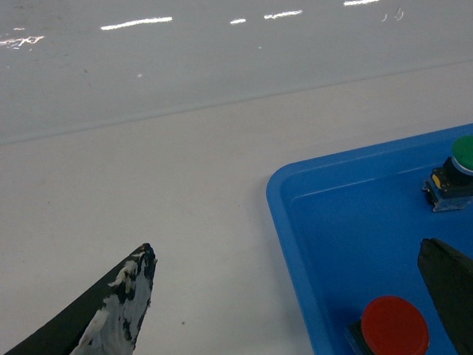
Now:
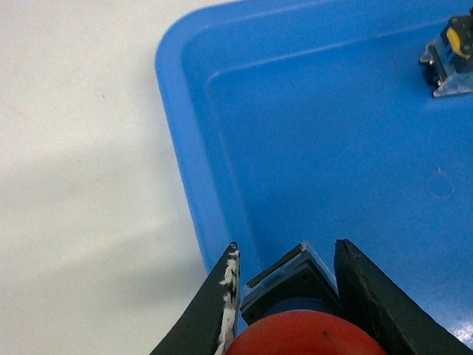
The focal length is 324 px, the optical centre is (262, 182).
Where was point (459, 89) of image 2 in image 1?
[449, 207]
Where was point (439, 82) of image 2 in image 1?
[435, 203]
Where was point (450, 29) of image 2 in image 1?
[433, 174]
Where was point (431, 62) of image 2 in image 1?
[428, 190]
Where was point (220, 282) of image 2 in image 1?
on the gripper
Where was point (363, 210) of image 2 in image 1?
[390, 278]
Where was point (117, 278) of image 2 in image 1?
[246, 308]
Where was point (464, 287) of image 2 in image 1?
hidden
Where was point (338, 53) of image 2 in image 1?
[371, 183]
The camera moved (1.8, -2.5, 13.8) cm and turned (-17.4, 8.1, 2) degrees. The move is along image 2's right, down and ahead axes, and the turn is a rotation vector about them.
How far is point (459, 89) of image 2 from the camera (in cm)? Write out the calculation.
Same point in image 1: (449, 207)
Lens distortion: small
Without the rotation = (449, 207) rotated by (17.4, -8.1, -2) degrees = (395, 103)
Parallax in x = 395 - 459 = -64 px
Pixels from centre = 395 - 262 = 133 px
Depth = (focal length × move right - pixels from centre × move ahead) / parallax = (324 × 1.8 - 133 × 13.8) / (-64) = (583.2 - 1835.4) / (-64) = -1252.2 / (-64) = 19.6 cm
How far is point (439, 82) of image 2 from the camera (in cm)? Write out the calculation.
Same point in image 1: (435, 203)
Lens distortion: small
Without the rotation = (435, 203) rotated by (17.4, -8.1, -2) degrees = (383, 100)
Parallax in x = 383 - 439 = -56 px
Pixels from centre = 383 - 262 = 121 px
Depth = (focal length × move right - pixels from centre × move ahead) / parallax = (324 × 1.8 - 121 × 13.8) / (-56) = (583.2 - 1669.8) / (-56) = -1086.6 / (-56) = 19.4 cm
